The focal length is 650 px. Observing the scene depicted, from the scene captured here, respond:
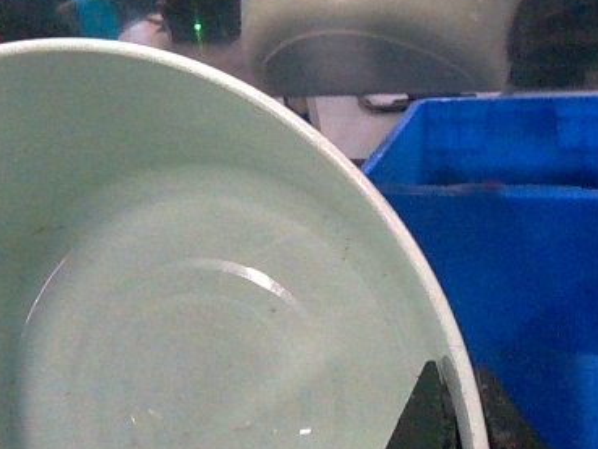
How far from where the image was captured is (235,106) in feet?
0.302

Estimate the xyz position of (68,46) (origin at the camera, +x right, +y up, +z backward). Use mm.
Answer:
(-31, 24, -95)

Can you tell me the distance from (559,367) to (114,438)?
546 millimetres

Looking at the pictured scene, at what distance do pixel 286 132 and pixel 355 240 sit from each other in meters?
0.023

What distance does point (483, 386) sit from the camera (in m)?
0.084

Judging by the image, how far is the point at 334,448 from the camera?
0.391 feet

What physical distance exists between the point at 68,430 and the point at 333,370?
0.056 metres

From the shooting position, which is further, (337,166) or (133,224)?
(133,224)

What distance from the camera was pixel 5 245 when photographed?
13.3cm

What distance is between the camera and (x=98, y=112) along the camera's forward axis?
0.108 metres

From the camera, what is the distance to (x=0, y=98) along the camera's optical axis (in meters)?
0.104

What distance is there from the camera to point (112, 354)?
0.135m

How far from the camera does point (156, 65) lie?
0.300 ft

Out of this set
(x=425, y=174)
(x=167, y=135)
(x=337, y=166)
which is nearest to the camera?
(x=337, y=166)

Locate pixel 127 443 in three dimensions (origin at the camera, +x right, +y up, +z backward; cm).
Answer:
(-3.3, -4.3, -13.3)

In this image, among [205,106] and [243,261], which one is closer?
[205,106]

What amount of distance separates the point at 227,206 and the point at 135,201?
0.019m

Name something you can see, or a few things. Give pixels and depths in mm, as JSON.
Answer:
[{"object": "green bowl", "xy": [143, 370], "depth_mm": 132}]
